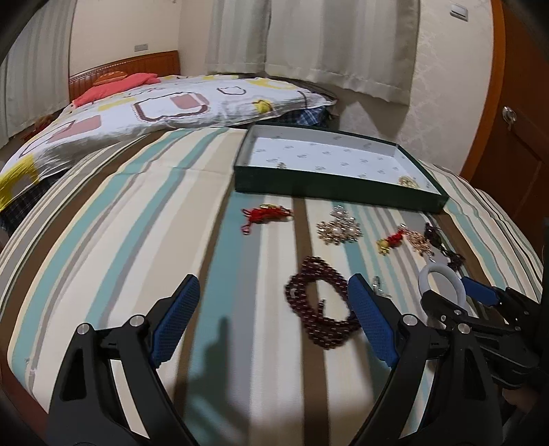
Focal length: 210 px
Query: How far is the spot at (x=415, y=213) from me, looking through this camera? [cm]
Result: It's roughly 26.6 cm from the lens.
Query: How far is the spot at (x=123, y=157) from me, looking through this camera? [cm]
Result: It's roughly 32.7 cm from the lens.
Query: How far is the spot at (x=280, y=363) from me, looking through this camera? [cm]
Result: It's roughly 11.7 cm from the lens.
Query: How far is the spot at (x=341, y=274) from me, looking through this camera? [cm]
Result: It's roughly 17.7 cm from the lens.
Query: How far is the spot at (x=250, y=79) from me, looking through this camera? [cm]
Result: It's roughly 102.5 cm from the lens.
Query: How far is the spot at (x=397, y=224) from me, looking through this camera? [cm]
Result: It's roughly 24.0 cm from the lens.
